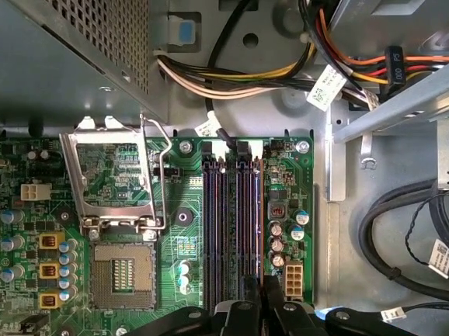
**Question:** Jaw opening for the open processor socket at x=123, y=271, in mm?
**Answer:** approx. 39 millimeters

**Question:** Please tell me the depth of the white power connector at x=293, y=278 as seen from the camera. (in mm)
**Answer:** approx. 180 millimeters

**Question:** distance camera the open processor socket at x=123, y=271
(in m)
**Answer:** approx. 0.192 meters

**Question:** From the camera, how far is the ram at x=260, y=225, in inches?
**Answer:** approx. 7.2 inches

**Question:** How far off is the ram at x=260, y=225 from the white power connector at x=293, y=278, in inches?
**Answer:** approx. 1.4 inches

